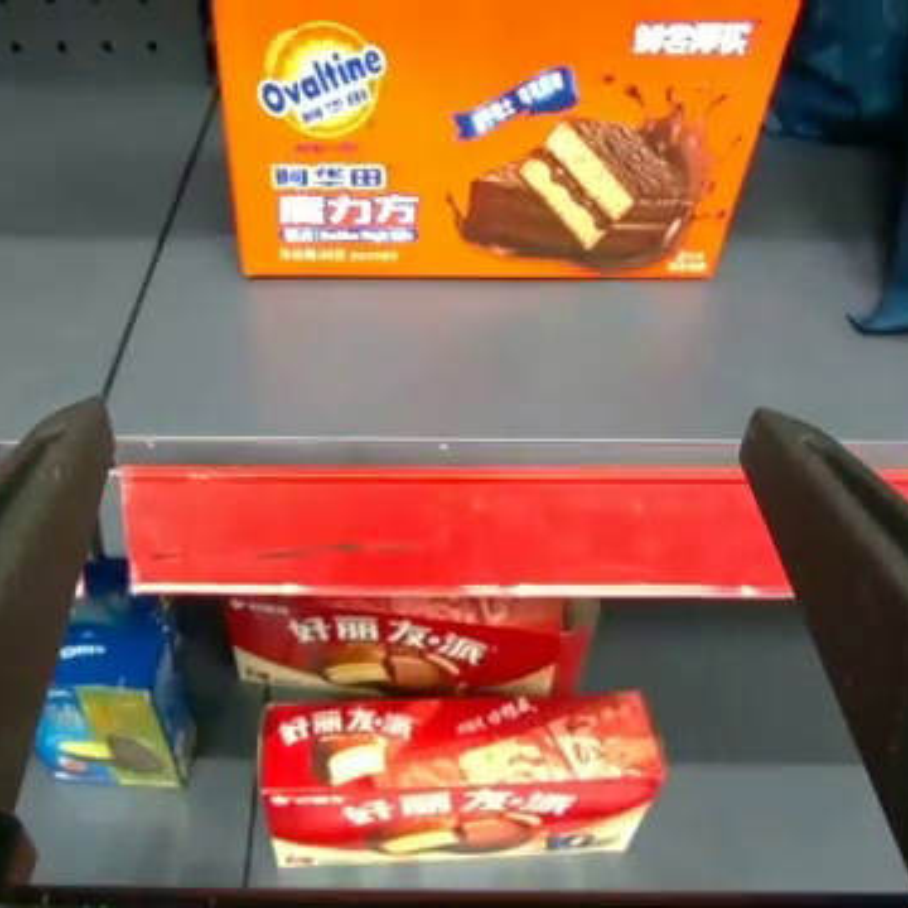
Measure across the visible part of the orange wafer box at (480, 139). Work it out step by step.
True size: about 17.6 cm
Edges: (223, 139), (757, 139)
Apparent size = 757 - 223 = 534 px
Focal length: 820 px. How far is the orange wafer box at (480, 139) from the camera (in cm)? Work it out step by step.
Depth = focal length * true size / apparent size = 820 * 17.6 / 534 = 27.0 cm
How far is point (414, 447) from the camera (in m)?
0.24
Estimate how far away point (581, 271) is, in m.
0.30
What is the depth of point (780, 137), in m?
0.39
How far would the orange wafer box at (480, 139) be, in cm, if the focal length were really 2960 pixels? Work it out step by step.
Depth = focal length * true size / apparent size = 2960 * 17.6 / 534 = 97.6 cm
